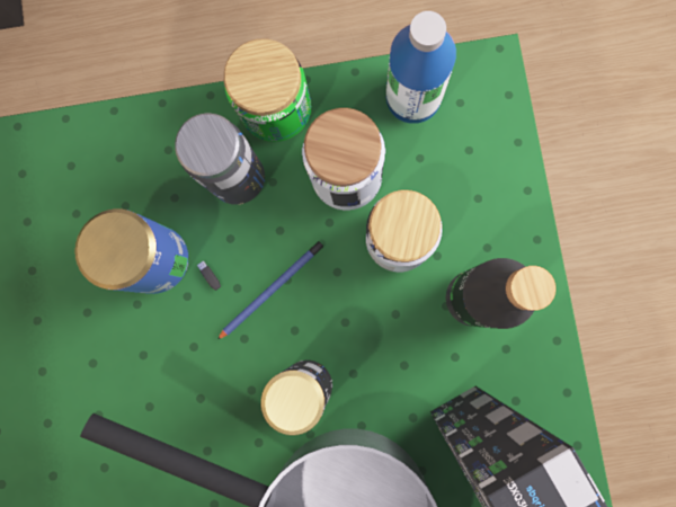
From where this photo was taken, how far away is the can at (x=296, y=397)?
1. 19.9 inches
2. 42.3 inches
Answer: 1
From where this photo was taken, how far away is the bottle at (x=419, y=68)?
1. 21.1 inches
2. 40.5 inches
3. 149.8 inches
4. 77.9 inches
Answer: 1
From where this photo was taken, how far away is the jar at (x=220, y=158)?
1. 20.9 inches
2. 6.7 inches
3. 3.8 inches
4. 11.8 inches
Answer: 1
From where this photo was taken, how far away is the pen at (x=272, y=288)?
1. 16.4 inches
2. 38.9 inches
3. 25.2 inches
Answer: 3
From where this photo was taken, how far away is point (x=232, y=479)?
1. 21.1 inches
2. 13.0 inches
Answer: 1
From where this photo was taken, how far away is point (x=451, y=415)?
1. 22.1 inches
2. 31.5 inches
Answer: 1
Checking: how far is point (x=381, y=464) from my camera right now?
1. 24.5 inches
2. 53.5 inches
Answer: 1
Which is nearer to the camera, would you say: point (x=398, y=159) or point (x=382, y=222)?
1. point (x=398, y=159)
2. point (x=382, y=222)
Answer: 2
